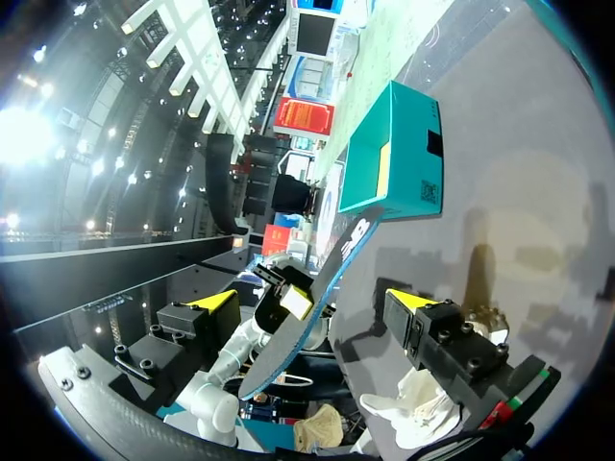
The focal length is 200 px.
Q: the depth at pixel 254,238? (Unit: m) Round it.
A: Looks like 8.0 m.
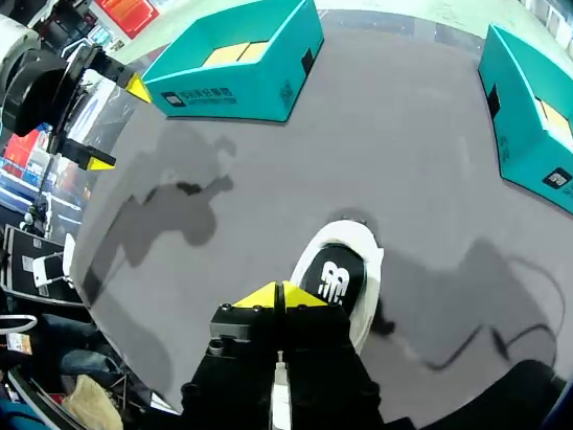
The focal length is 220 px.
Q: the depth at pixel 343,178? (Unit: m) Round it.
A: Looks like 0.3 m.
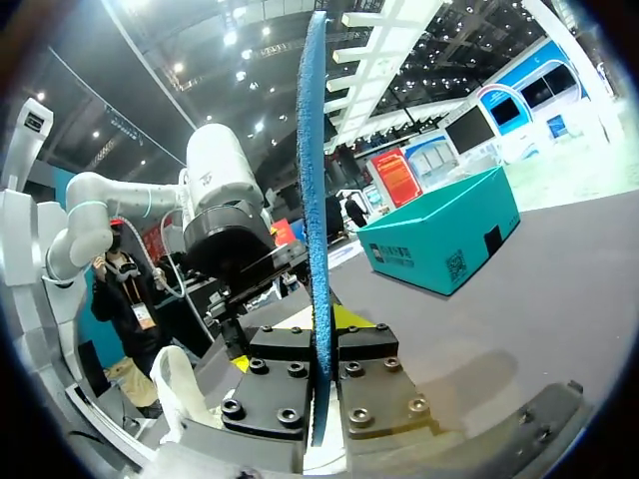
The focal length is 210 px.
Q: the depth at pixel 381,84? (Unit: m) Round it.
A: Looks like 5.7 m.
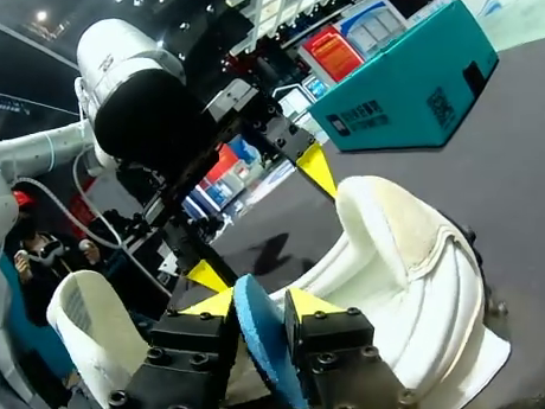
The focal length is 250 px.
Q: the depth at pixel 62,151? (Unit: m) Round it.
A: Looks like 0.4 m.
